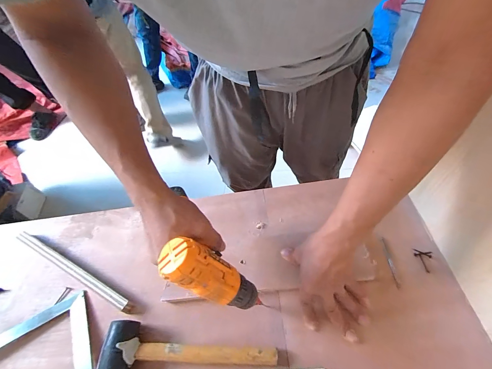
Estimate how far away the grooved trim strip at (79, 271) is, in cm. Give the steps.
Opposite edges: (20, 233), (131, 310)
Physical size ≈ 27.3 cm
Size in pixels = √((131 - 20)² + (310 - 233)²) = 135 px
Focal length ≈ 250 px
Distance = focal length × physical size / size in pixels = 250 × 27.3 / 135 = 50.6 cm
